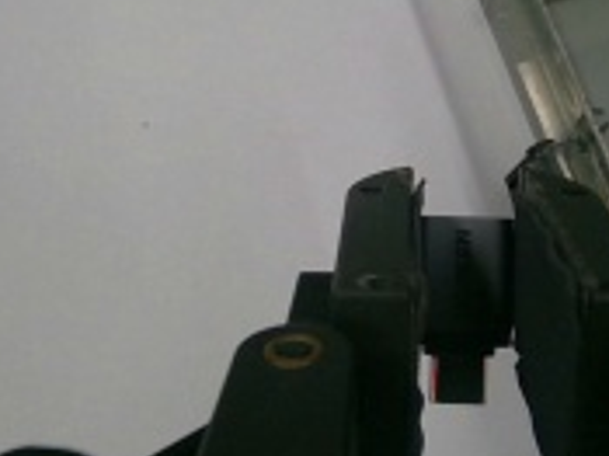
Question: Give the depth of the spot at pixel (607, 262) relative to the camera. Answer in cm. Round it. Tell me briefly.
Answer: About 7 centimetres from the camera.

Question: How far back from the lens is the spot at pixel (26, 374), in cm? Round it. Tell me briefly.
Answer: 19 centimetres.

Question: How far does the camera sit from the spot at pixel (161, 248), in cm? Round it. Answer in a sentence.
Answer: It's 19 centimetres away.

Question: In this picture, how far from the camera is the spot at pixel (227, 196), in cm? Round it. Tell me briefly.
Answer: Close to 19 centimetres.

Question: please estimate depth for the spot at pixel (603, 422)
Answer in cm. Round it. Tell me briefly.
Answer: Around 7 centimetres.

